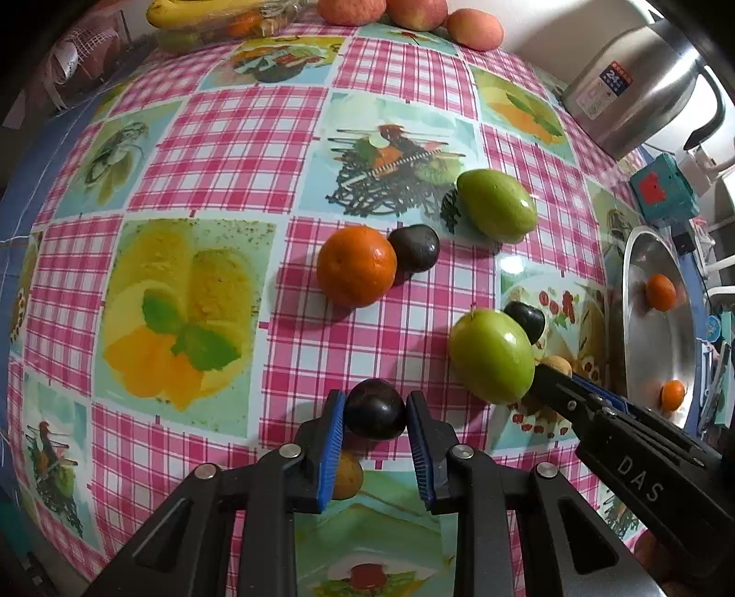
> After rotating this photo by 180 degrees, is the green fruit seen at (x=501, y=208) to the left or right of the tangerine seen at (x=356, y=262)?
left
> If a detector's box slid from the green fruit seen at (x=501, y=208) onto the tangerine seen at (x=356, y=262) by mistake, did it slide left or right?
left
